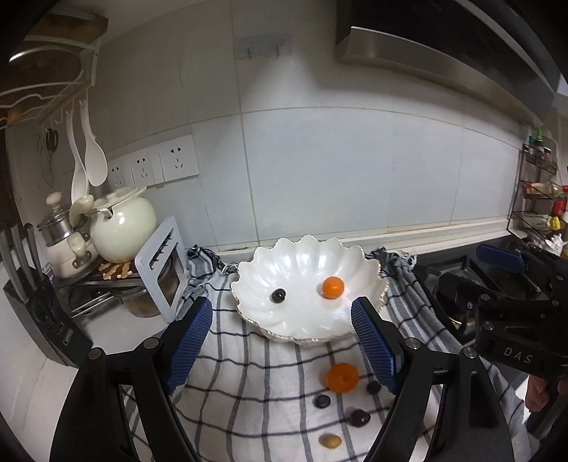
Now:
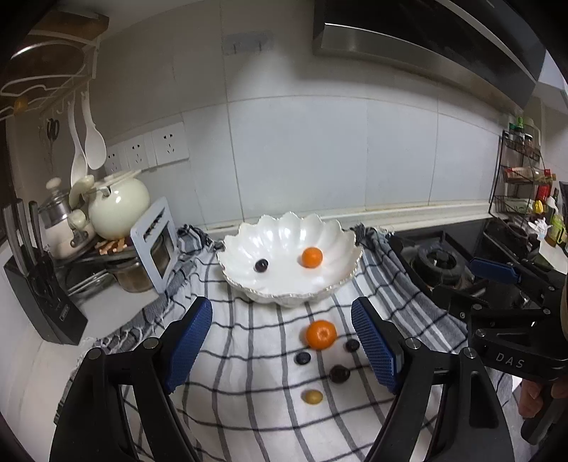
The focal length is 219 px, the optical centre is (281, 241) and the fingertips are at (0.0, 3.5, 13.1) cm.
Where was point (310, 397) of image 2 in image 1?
[329, 442]
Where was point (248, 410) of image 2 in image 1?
[264, 455]
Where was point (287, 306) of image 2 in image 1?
[306, 346]
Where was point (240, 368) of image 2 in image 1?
[256, 410]
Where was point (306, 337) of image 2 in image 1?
[327, 380]
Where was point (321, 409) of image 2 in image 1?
[339, 452]
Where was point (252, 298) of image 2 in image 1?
[268, 337]
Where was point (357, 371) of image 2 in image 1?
[377, 413]
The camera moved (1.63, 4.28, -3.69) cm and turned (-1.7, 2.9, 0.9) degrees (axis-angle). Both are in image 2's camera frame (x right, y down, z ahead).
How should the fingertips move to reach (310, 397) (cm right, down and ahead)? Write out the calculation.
In image 1: (329, 442)
Lens distortion: too large to triangulate
Estimated depth ≈ 22.1 cm
Right of the camera ≈ 3.7 cm
Down from the camera ≈ 19.5 cm
From the fingertips = (right, down, depth) - fingertips = (3.7, 19.5, 22.1) - (0.0, 3.5, 13.1) = (3.7, 16.0, 9.0) cm
Between the fingers? no
